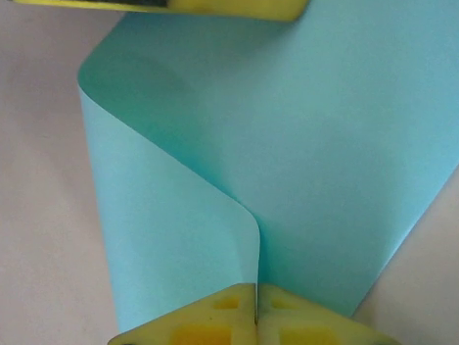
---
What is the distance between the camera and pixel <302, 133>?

9.1 cm.

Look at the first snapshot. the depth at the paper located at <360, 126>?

8.4 cm.

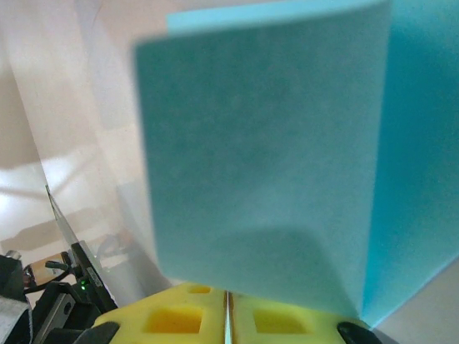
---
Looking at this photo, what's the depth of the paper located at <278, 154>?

5.7 cm.

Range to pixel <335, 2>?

4.9 cm.

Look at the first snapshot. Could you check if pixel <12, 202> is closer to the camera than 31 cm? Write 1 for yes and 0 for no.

1

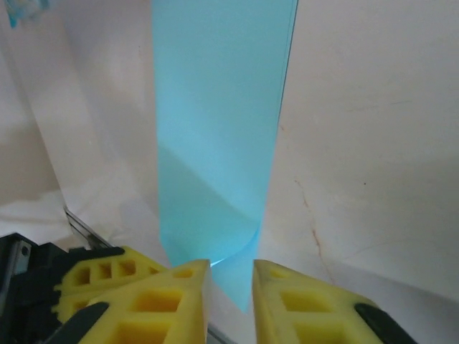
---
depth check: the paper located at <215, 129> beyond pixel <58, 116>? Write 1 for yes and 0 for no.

0

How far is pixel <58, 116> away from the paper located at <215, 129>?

39.6 cm.

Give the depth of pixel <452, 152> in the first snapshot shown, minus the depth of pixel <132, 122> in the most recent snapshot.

-16.2 cm.

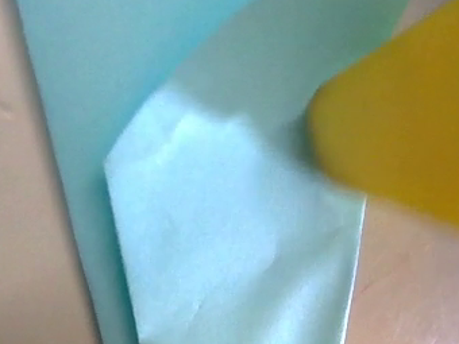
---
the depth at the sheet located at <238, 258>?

8.4 cm.

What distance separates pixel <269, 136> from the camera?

8.7 cm.

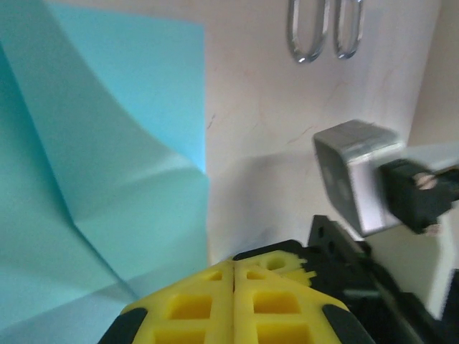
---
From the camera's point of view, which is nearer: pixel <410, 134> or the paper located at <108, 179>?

The paper located at <108, 179>.

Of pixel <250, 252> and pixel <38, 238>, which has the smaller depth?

Pixel <38, 238>.

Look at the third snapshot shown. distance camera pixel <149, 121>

21.2 cm.

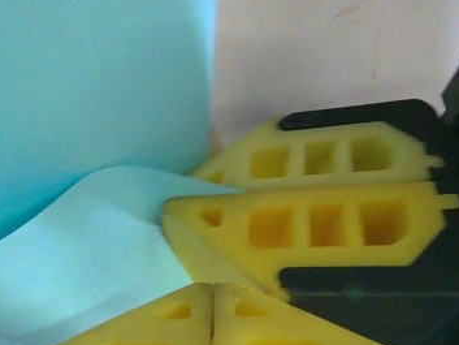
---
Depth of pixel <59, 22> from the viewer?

9.6 cm.

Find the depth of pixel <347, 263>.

10.6 cm.

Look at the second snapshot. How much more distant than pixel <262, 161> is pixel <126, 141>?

9.4 cm.

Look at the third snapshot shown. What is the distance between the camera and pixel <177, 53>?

16.0 cm.

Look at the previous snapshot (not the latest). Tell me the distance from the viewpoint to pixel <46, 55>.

7.6 cm.

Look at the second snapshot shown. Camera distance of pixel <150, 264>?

18.6 cm.

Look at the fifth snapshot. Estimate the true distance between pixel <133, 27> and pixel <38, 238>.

7.3 cm.

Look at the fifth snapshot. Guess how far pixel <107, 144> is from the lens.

9.4 cm.

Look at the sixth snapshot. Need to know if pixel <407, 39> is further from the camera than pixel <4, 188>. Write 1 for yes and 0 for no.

1

